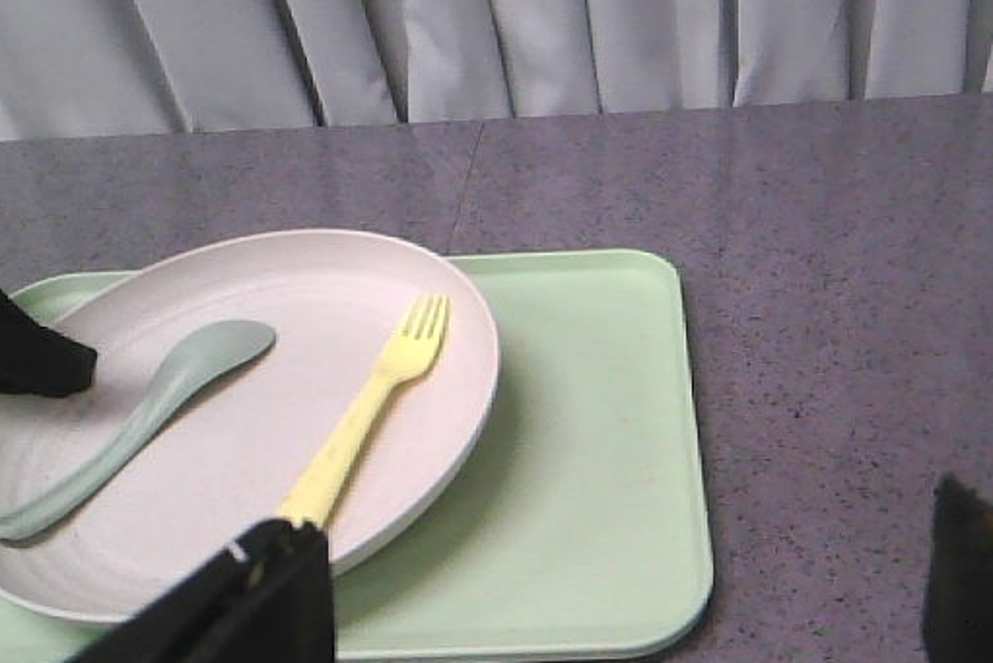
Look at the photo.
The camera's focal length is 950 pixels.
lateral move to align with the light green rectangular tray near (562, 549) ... left 2.0 cm
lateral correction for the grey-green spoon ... left
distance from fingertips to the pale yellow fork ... 37.3 cm
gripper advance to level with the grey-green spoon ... 34.7 cm
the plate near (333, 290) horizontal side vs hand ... left
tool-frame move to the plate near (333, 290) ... left 14.7 cm, down 9.3 cm and forward 37.8 cm
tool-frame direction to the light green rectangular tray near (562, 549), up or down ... down
